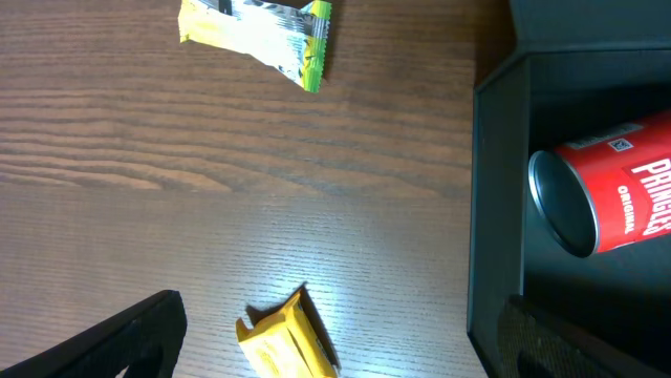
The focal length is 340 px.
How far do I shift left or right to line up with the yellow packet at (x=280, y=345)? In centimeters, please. Left by 4.1 centimeters.
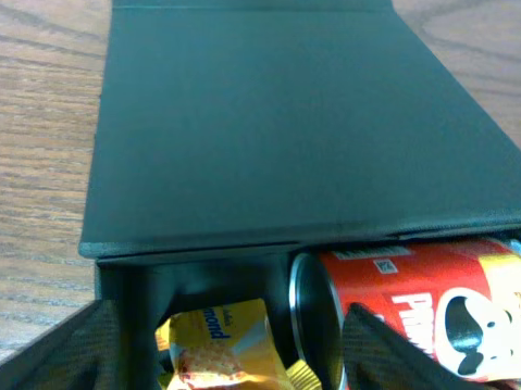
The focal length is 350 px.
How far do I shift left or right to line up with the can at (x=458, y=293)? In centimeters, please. Right by 9.9 centimeters.
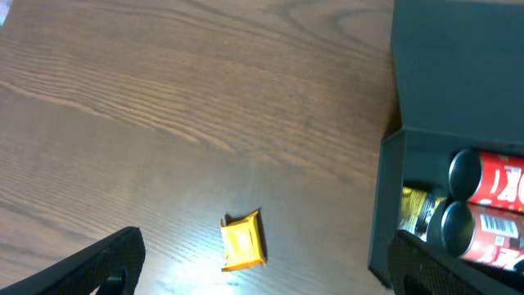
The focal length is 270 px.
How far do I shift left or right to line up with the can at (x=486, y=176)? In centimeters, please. Right by 25.5 centimeters.
